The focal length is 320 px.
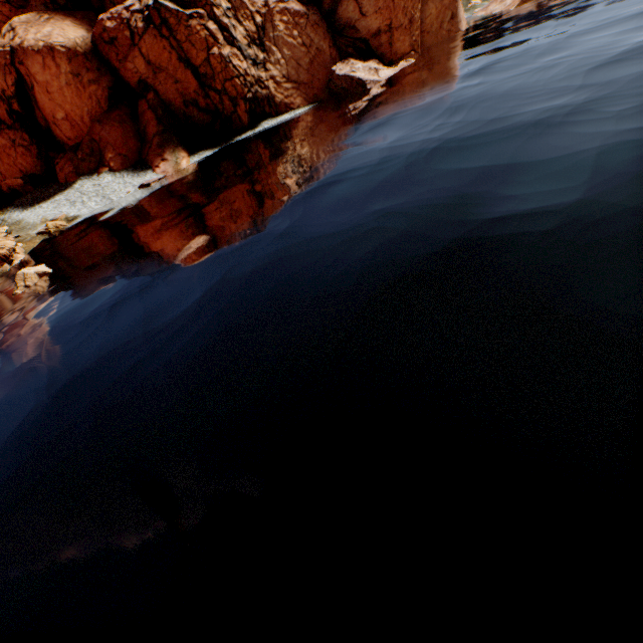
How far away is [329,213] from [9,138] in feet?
169

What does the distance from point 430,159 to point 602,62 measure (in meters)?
12.6

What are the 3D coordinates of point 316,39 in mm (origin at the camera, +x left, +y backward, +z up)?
(527, -37500, 32871)

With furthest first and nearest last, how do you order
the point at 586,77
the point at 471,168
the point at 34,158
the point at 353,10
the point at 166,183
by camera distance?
the point at 34,158 → the point at 353,10 → the point at 166,183 → the point at 586,77 → the point at 471,168

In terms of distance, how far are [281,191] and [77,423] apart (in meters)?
15.2

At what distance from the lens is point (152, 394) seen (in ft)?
31.0

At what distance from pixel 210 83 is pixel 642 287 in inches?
1708

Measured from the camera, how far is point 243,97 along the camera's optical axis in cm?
3644

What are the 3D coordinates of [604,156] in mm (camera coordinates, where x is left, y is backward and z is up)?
(-9780, -11117, 5715)

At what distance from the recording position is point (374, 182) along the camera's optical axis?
1575 cm

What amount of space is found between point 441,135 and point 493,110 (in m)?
3.48

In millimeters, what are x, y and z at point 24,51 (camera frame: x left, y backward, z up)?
(33157, -35906, 30128)

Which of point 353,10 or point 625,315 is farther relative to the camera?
point 353,10

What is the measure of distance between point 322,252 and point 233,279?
3748 millimetres

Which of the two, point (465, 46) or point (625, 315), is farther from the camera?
point (465, 46)

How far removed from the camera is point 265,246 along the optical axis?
14320mm

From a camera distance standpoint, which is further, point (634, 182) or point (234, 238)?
point (234, 238)

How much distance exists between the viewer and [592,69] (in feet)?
58.1

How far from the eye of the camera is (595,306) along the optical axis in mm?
6977

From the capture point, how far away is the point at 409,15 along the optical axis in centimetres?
3919

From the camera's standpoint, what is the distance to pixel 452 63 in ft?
100

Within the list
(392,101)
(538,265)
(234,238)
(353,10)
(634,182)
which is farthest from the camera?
(353,10)

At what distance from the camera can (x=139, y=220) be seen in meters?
24.5
